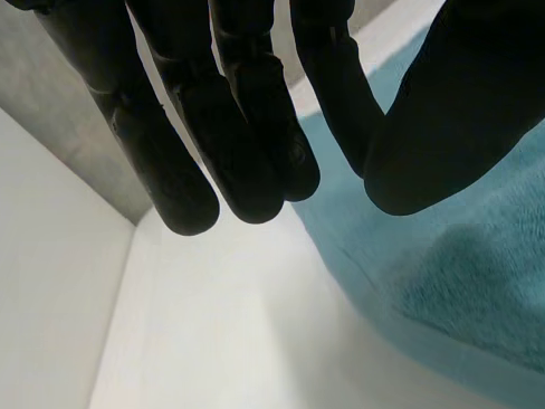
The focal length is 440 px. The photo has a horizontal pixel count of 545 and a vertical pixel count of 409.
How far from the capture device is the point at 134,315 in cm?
43.4

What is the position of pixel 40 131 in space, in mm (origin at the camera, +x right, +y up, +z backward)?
(-334, 105, -663)

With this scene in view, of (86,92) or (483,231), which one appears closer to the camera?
(483,231)

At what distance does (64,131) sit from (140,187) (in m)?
0.132

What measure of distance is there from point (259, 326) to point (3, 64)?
573 millimetres

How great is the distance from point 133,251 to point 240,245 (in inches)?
11.40

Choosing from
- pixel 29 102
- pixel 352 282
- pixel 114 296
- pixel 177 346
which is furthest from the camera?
pixel 29 102

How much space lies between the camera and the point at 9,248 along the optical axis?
0.436 m

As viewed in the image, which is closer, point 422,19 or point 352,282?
point 352,282

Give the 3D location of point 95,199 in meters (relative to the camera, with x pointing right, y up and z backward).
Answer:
(-0.261, 0.007, -0.670)

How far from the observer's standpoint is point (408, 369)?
164mm

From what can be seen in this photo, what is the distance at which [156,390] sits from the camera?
297mm

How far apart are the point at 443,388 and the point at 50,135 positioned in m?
0.667

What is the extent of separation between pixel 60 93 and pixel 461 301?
25.31 inches

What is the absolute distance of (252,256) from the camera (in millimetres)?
333

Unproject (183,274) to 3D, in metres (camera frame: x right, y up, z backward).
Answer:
(-0.082, -0.065, -0.412)

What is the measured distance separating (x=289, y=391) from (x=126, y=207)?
1.887 ft

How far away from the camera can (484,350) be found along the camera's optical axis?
14.6cm

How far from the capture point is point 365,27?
676mm

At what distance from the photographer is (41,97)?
25.54 inches

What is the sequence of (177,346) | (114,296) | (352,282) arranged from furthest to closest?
(114,296)
(177,346)
(352,282)

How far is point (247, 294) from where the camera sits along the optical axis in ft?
0.978

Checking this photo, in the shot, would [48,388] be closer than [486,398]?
No
